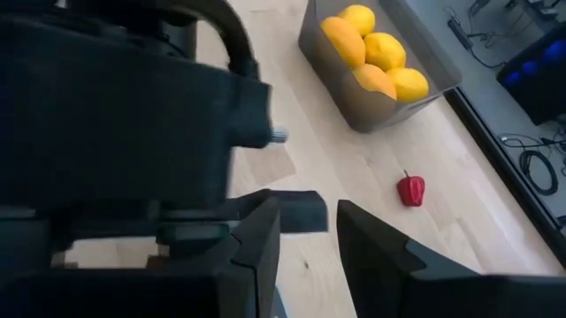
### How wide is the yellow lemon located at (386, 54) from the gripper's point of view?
5.4 centimeters.

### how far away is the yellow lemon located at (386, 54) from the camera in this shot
38.6 centimeters.

